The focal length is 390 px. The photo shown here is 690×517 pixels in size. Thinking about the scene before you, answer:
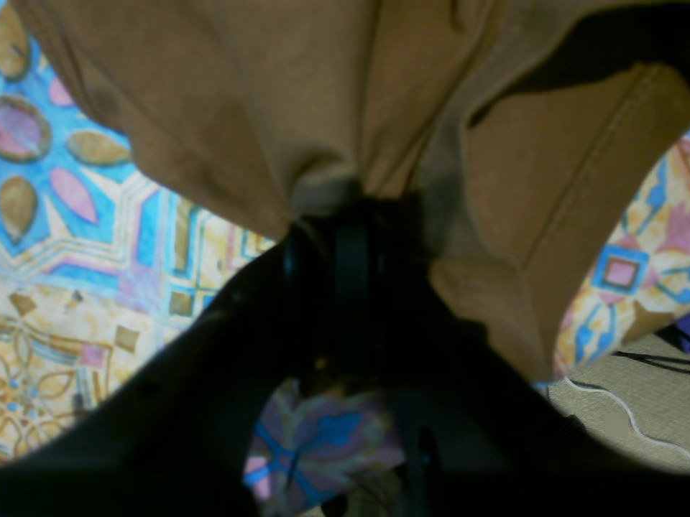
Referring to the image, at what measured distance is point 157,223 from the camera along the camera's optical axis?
0.342 ft

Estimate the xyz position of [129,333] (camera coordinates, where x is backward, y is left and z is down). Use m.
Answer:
(-0.114, 0.064, 0.022)

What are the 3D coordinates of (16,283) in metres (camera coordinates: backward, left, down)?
(-0.110, 0.096, 0.007)

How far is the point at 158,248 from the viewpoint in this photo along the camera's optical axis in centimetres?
10.6

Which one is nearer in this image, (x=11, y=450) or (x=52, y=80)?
(x=52, y=80)

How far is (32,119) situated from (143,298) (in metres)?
0.053

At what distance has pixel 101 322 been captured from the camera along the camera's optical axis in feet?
0.371

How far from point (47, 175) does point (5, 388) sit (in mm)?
73

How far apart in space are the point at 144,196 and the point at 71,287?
0.120ft

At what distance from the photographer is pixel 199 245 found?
10.5 cm

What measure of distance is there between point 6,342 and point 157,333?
0.049 m

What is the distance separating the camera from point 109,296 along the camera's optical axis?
0.111 m

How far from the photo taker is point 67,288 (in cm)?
11.0

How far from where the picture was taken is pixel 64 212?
0.104m

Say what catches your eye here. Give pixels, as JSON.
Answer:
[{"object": "t-shirt", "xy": [479, 166]}]

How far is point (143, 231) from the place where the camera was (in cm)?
10.5
